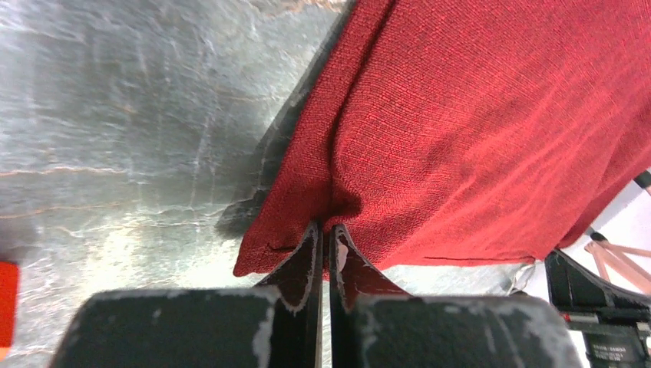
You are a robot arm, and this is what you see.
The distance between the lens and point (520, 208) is 277 mm.
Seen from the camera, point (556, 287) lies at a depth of 436 mm.
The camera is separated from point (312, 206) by 137 mm.
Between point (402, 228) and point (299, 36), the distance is 114 mm.
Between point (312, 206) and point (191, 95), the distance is 67 mm.
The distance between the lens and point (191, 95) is 86 mm.
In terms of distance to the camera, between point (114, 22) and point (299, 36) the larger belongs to point (299, 36).
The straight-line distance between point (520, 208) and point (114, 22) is 297 mm.
